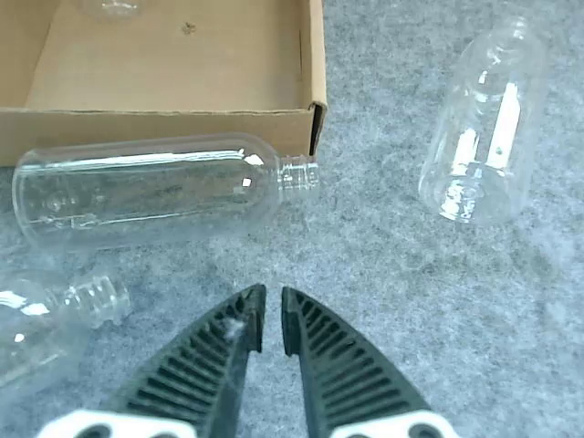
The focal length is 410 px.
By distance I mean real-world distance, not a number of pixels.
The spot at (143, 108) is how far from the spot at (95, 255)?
The spot at (143, 108) lies at a distance from the spot at (95, 255) of about 3.1 inches.
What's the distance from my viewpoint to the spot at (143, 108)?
The image puts the spot at (143, 108) at a depth of 8.0 inches.
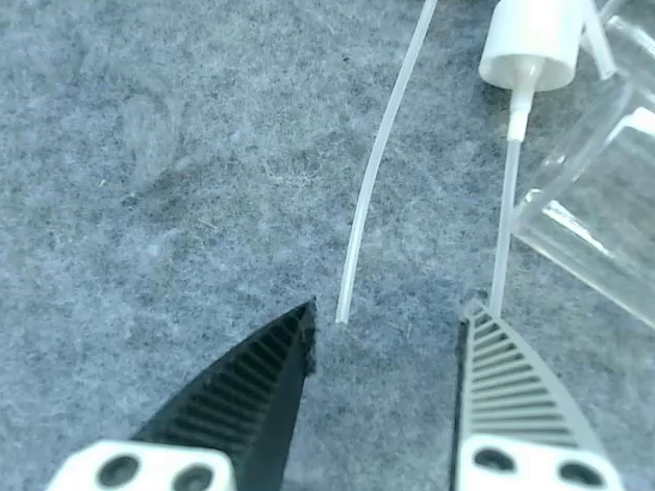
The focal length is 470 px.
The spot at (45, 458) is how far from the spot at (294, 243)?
The spot at (45, 458) lies at a distance from the spot at (294, 243) of about 4.6 inches.
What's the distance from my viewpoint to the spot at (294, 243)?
The image puts the spot at (294, 243) at a depth of 6.5 inches.
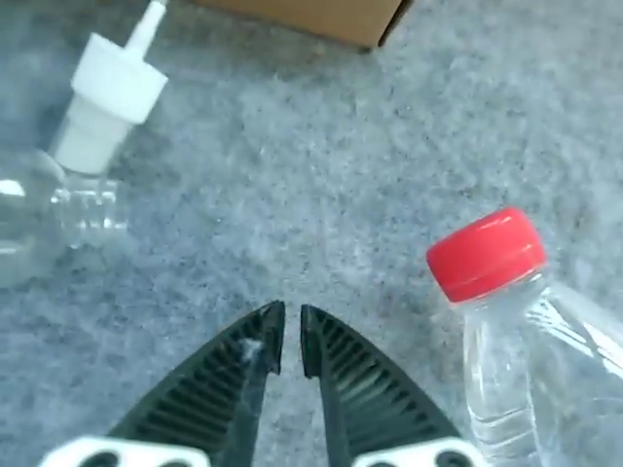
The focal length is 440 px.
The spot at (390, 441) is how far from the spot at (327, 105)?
The spot at (390, 441) lies at a distance from the spot at (327, 105) of about 4.6 inches.
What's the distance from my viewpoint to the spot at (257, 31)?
The image puts the spot at (257, 31) at a depth of 6.4 inches.
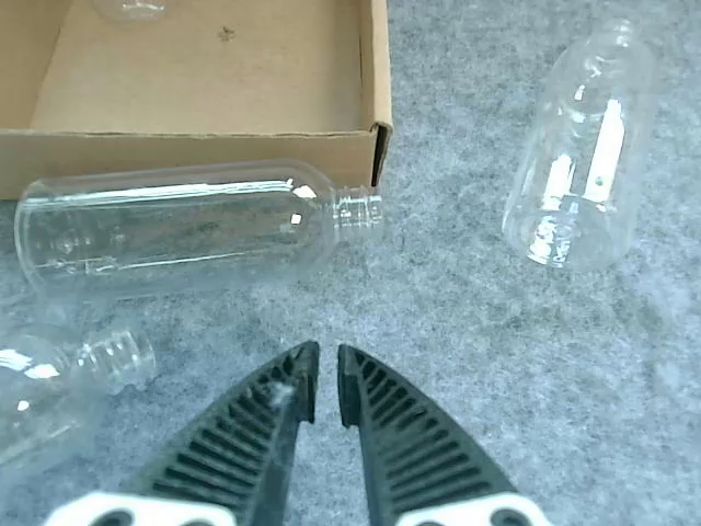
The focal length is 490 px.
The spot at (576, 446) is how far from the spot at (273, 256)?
The spot at (576, 446) lies at a distance from the spot at (273, 256) of about 4.6 inches.
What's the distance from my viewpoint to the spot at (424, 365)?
The image puts the spot at (424, 365) at a depth of 6.5 inches.
